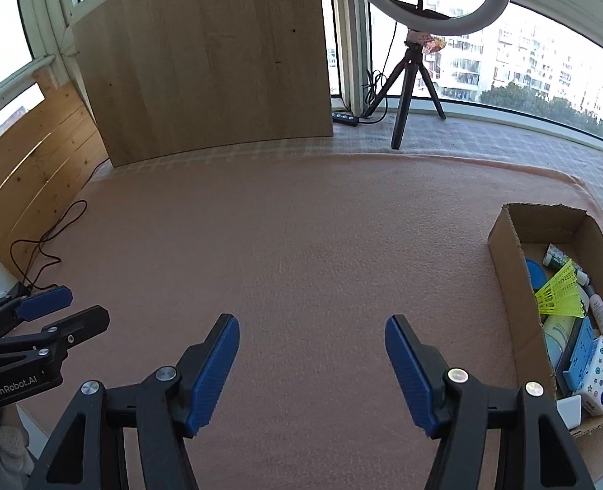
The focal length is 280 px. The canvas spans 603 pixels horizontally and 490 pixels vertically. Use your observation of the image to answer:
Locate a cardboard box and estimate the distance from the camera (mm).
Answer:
(503, 259), 250 mm

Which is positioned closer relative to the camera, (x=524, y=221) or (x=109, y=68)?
(x=524, y=221)

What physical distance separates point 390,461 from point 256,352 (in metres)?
0.165

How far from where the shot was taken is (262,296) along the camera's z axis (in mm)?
299

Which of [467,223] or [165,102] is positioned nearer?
[467,223]

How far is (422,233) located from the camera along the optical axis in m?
0.322

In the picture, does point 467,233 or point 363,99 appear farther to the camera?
point 363,99

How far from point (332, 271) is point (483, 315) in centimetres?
17.6

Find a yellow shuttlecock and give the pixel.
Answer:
(558,293)

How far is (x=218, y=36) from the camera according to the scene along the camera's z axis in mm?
370

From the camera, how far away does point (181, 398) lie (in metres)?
0.068

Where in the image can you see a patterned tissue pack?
(599,367)

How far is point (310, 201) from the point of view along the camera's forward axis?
382 mm

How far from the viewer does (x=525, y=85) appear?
45.3cm

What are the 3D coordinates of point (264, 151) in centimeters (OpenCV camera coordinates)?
(-6.8, -16.9, 48.6)

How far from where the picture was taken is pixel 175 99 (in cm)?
45.7

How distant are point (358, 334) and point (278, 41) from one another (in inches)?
17.79

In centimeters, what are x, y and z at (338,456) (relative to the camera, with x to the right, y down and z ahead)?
(3.0, 18.0, 18.7)

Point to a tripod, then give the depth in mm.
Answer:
[409, 82], 388 mm

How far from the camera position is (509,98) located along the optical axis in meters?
0.493

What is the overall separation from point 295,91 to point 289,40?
0.096 m

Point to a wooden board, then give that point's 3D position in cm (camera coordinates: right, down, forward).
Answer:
(210, 55), at (-16.5, -33.5, 39.5)
